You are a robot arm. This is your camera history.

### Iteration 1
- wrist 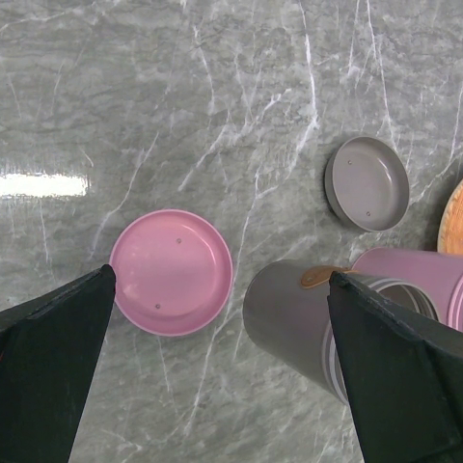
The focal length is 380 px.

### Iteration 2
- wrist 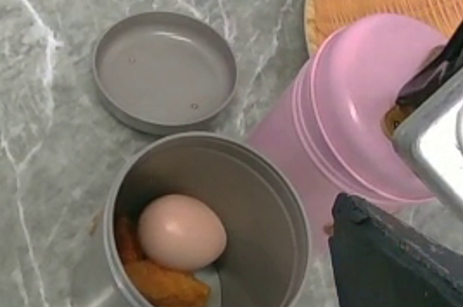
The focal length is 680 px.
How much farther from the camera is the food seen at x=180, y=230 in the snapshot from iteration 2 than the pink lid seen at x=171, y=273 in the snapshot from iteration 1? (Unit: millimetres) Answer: 58mm
